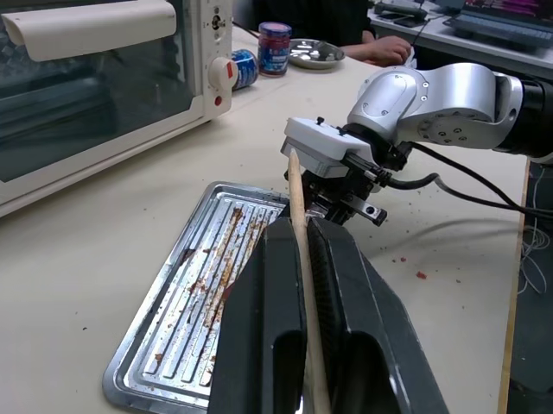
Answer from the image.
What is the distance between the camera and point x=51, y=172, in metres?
roughly 0.299 metres
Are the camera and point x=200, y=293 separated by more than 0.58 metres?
no
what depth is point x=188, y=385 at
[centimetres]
roughly 20.9 centimetres
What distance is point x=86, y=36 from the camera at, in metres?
roughly 0.242 metres
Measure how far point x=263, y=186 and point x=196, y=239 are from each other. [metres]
roughly 0.108 metres
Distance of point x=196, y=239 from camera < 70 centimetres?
yes
